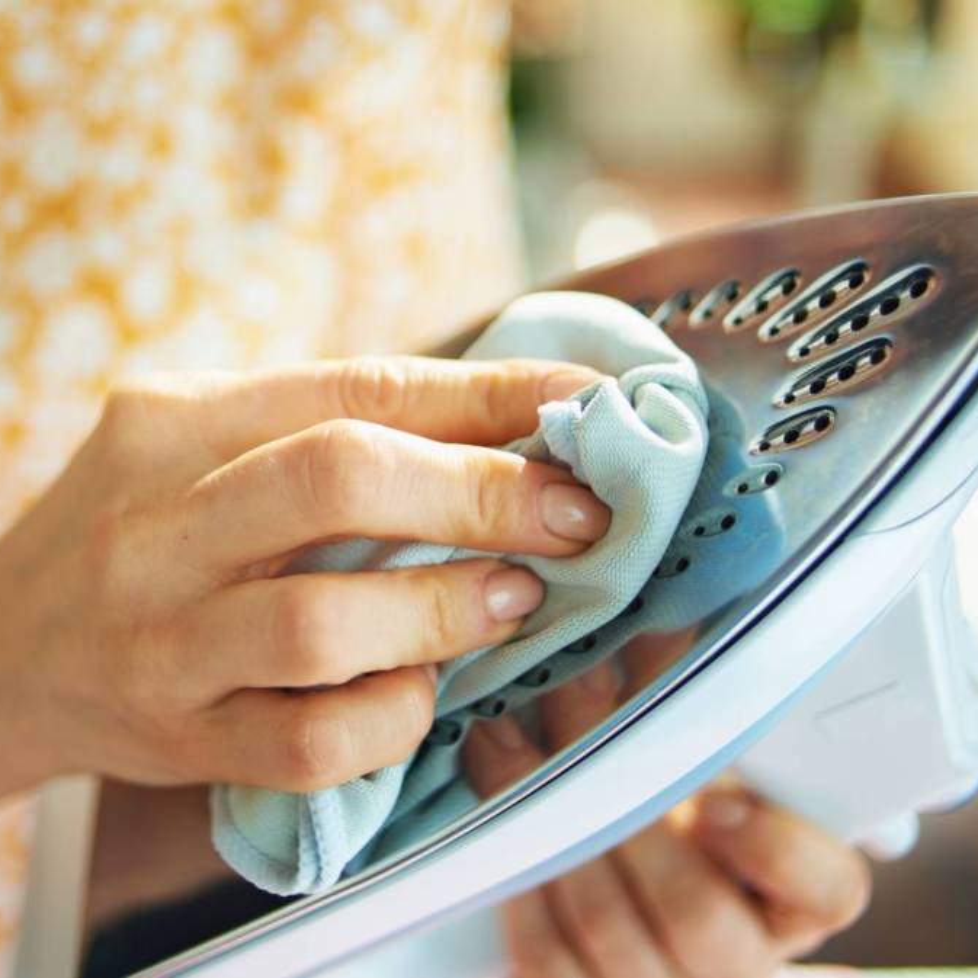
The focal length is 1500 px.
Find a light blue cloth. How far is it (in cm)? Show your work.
Position in the image: (577, 602)
Edges: (295, 890), (672, 346)
Apparent span = √((672 - 295)² + (890 - 346)²) = 662 px
True span ≈ 15.0 cm
Depth = focal length × true span / apparent span = 1500 × 15.0 / 662 = 34.0 cm
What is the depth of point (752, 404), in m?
0.337
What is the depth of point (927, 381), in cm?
30.4
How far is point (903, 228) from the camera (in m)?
0.335
